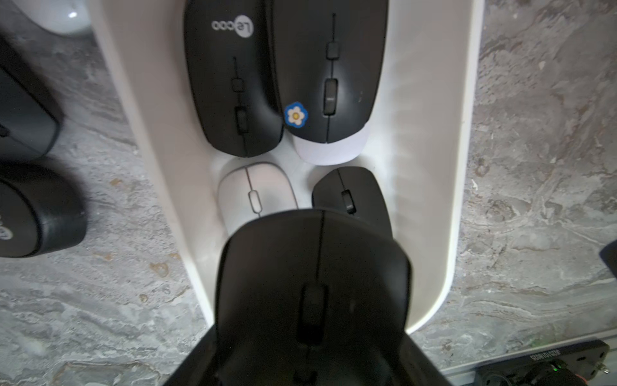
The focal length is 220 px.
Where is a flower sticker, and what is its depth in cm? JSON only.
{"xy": [296, 115], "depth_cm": 11.2}
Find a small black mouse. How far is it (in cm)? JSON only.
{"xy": [350, 194], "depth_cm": 16.5}
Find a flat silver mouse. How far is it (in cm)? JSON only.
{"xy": [257, 190], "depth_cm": 15.3}
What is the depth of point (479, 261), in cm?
23.2
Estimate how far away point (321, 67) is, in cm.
10.2
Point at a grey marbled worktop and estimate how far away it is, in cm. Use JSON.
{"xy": [534, 167], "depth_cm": 20.2}
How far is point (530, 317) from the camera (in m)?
0.27
